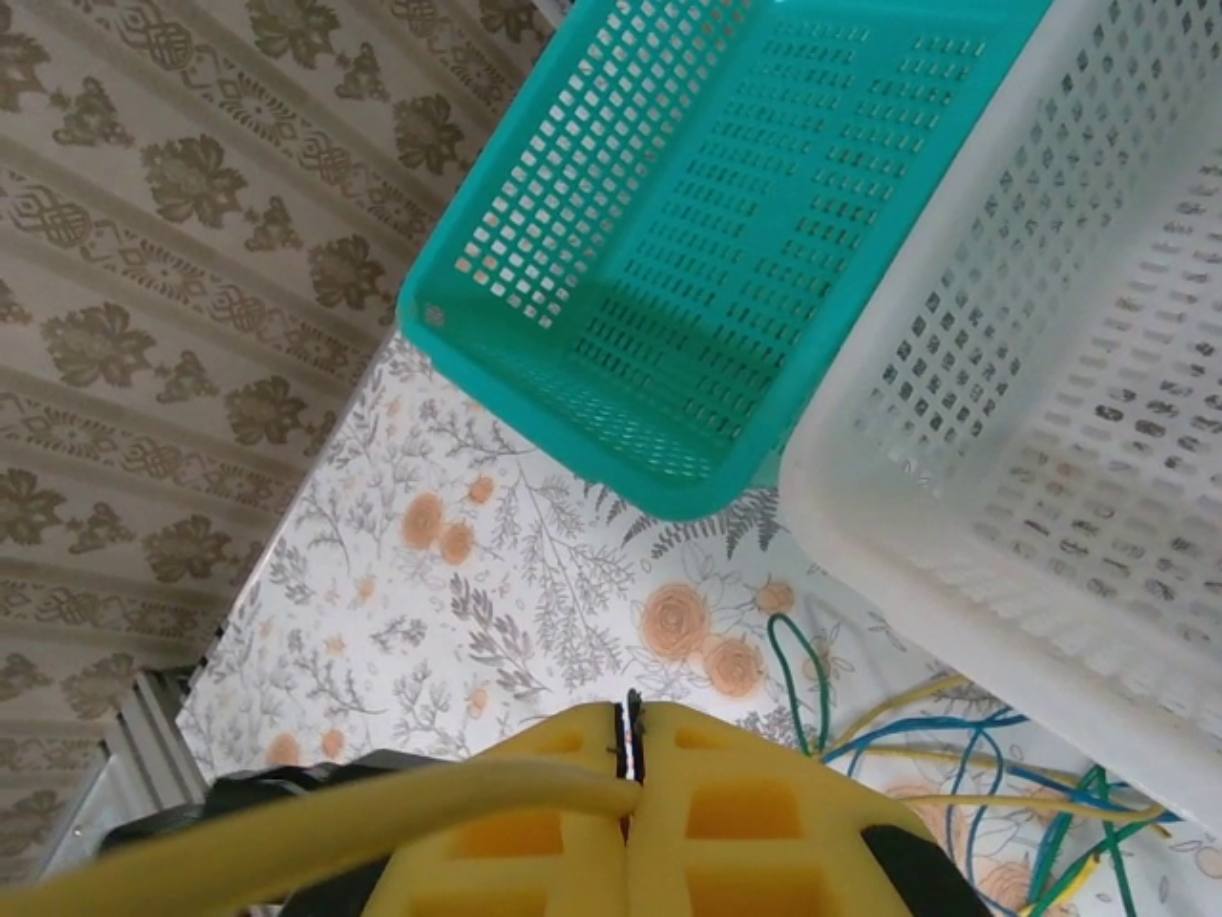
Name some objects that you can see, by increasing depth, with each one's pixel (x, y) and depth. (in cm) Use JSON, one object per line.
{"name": "green wire", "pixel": [1051, 851], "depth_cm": 27.6}
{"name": "white plastic basket", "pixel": [1014, 447], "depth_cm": 32.4}
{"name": "teal plastic basket", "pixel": [682, 216], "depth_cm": 47.5}

